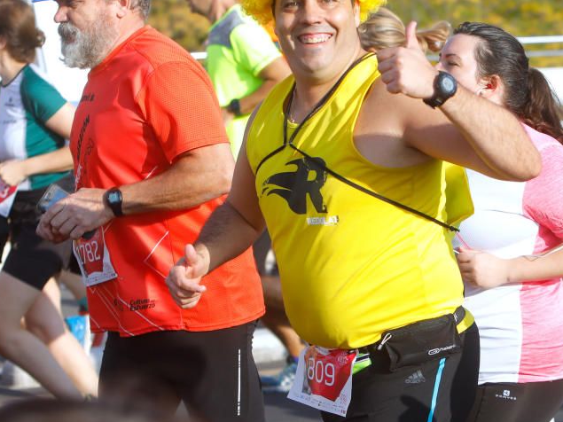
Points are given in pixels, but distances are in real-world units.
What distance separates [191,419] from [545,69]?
2254 cm

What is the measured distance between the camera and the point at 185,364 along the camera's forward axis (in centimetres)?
808

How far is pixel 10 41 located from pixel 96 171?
3.79 metres

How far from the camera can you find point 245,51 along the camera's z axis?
13035 mm

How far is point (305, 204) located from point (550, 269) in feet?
4.41

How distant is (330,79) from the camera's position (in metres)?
6.72

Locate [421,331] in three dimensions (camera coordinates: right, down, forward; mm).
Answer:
(369, 316, 6403)

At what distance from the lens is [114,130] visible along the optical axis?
8.10 metres

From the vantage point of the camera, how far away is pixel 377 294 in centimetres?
636

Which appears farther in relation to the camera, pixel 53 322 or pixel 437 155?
pixel 53 322

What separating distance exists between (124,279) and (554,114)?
5.28 ft

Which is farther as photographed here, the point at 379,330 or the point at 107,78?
the point at 107,78

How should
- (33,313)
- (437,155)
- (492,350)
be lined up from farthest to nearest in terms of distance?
1. (33,313)
2. (492,350)
3. (437,155)

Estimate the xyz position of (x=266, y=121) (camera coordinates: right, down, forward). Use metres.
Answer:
(-0.04, -0.26, 7.03)

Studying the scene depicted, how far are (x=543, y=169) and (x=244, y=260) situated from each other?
1.17m

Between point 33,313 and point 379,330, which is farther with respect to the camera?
point 33,313

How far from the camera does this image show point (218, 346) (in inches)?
319

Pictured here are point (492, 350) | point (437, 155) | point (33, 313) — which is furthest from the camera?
point (33, 313)

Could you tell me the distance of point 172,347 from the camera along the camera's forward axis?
26.5ft

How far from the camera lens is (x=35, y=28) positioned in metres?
12.1

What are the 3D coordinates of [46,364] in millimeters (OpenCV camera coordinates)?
(-1112, 728, 11526)

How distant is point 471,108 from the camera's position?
223 inches

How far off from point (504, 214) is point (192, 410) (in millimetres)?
1232
